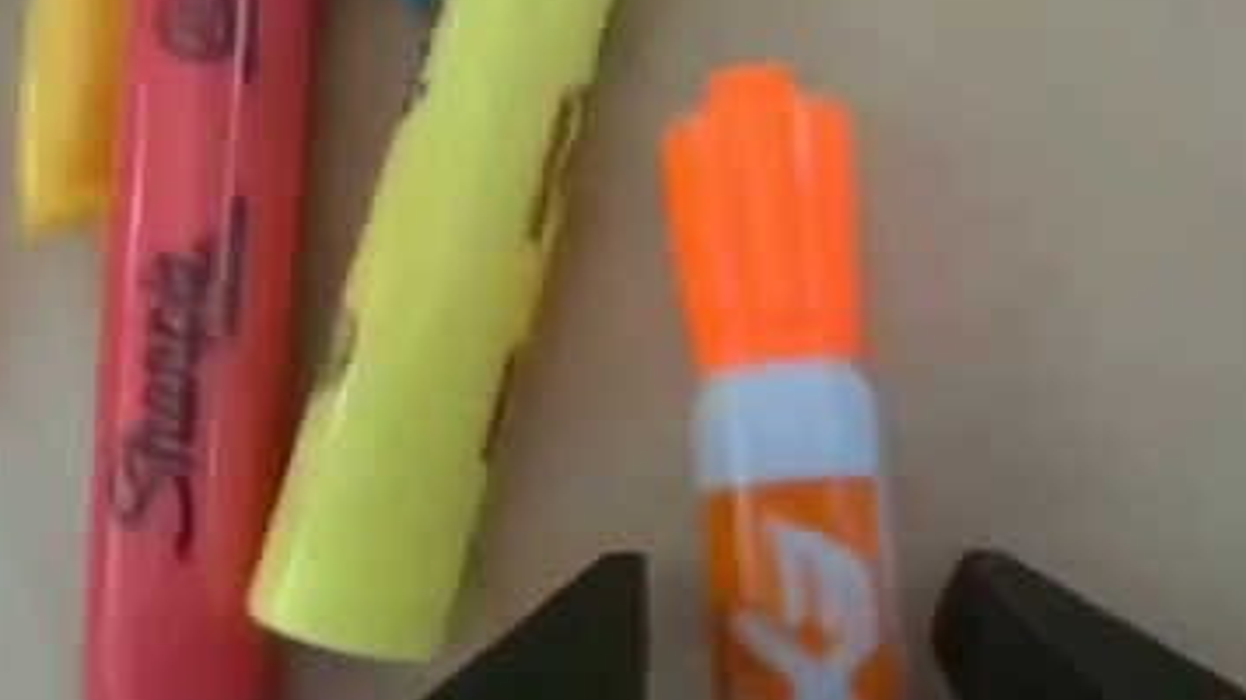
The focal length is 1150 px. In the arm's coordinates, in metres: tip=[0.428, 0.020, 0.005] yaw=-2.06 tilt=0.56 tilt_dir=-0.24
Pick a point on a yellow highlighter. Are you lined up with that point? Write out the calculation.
Yellow highlighter: pixel (460, 222)
Where the gripper would land: (815, 629)
Error right in the picture ≈ -0.030 m
Error up in the picture ≈ 0.034 m
Picture right, in the arm's axes = (cos(yaw), sin(yaw)) = (cos(-2.06), sin(-2.06)) = (-0.470, -0.883)
Picture up, in the arm's axes = (-sin(yaw), cos(yaw)) = (0.883, -0.470)
Move = error right × picture right + error up × picture up = -0.030 × (-0.470, -0.883) + 0.034 × (0.883, -0.470) = (0.044, 0.011) m
New position = tip + move = (0.428, 0.020) + (0.044, 0.011) = (0.472, 0.031) m
Distance to move = √(0.044² + 0.011²) = 0.045 m
Lined up (within 0.02 m)? 0.045 ≥ 0.02, so no
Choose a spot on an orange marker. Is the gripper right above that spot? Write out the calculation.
Orange marker: pixel (803, 677)
Where the gripper would land: (815, 629)
Error right in the picture ≈ 0.000 m
Error up in the picture ≈ -0.004 m
Picture right, in the arm's axes = (cos(yaw), sin(yaw)) = (cos(-2.06), sin(-2.06)) = (-0.470, -0.883)
Picture up, in the arm's axes = (-sin(yaw), cos(yaw)) = (0.883, -0.470)
Move = error right × picture right + error up × picture up = 0.000 × (-0.470, -0.883) + (-0.004) × (0.883, -0.470) = (-0.004, 0.002) m
New position = tip + move = (0.428, 0.020) + (-0.004, 0.002) = (0.424, 0.022) m
Distance to move = √((-0.004)² + 0.002²) = 0.004 m
Lined up (within 0.02 m)? 0.004 < 0.02, so yes
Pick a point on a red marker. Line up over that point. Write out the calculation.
Red marker: pixel (190, 330)
Where the gripper would land: (815, 629)
Error right in the picture ≈ -0.054 m
Error up in the picture ≈ 0.025 m
Picture right, in the arm's axes = (cos(yaw), sin(yaw)) = (cos(-2.06), sin(-2.06)) = (-0.470, -0.883)
Picture up, in the arm's axes = (-sin(yaw), cos(yaw)) = (0.883, -0.470)
Move = error right × picture right + error up × picture up = -0.054 × (-0.470, -0.883) + 0.025 × (0.883, -0.470) = (0.047, 0.036) m
New position = tip + move = (0.428, 0.020) + (0.047, 0.036) = (0.475, 0.056) m
Distance to move = √(0.047² + 0.036²) = 0.059 m
Lined up before the move (within 0.02 m)? 0.059 ≥ 0.02, so no
